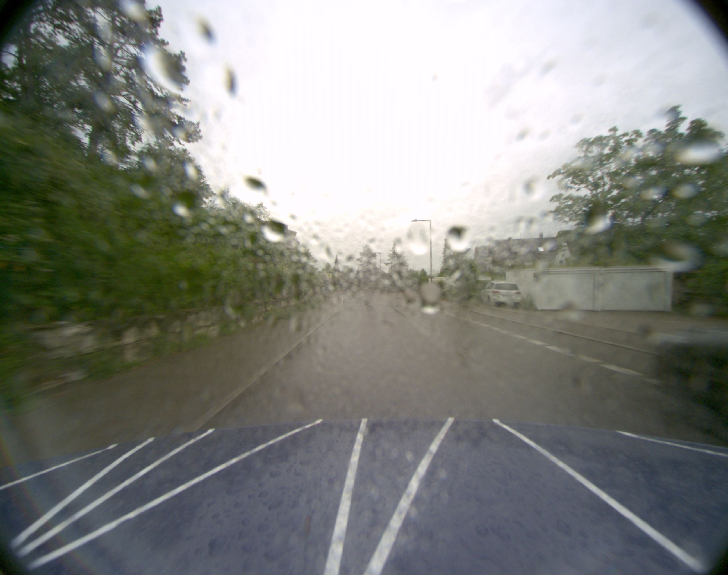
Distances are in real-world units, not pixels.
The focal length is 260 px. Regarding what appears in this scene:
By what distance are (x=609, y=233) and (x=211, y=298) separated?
24.7 m

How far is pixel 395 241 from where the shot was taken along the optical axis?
168 feet

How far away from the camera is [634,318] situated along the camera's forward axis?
10949 mm

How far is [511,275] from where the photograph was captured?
19.0 metres

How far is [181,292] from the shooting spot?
6967mm

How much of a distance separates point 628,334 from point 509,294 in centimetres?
810

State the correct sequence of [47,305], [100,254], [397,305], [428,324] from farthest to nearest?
[397,305] → [428,324] → [100,254] → [47,305]

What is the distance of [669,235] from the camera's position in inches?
536

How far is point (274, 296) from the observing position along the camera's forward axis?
13464mm

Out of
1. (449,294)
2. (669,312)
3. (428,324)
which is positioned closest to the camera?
(428,324)

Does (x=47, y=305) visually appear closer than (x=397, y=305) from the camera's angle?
Yes

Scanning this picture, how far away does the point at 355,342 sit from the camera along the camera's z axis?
7.72 meters

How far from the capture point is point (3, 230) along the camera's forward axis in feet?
14.7

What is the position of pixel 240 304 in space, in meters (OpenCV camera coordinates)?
(-5.22, 0.60, 10.69)

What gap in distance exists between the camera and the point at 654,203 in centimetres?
1508

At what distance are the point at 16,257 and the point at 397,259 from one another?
48.4 meters

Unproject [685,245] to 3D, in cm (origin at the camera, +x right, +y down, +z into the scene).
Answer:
(1565, -221, 1251)

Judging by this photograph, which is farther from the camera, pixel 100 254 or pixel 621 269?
pixel 621 269

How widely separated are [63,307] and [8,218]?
269cm

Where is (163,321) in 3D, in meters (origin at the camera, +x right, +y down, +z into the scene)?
(-4.61, 0.72, 5.85)

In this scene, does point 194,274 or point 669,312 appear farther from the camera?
point 669,312

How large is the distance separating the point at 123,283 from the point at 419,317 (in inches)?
442

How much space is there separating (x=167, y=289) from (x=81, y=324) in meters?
2.07
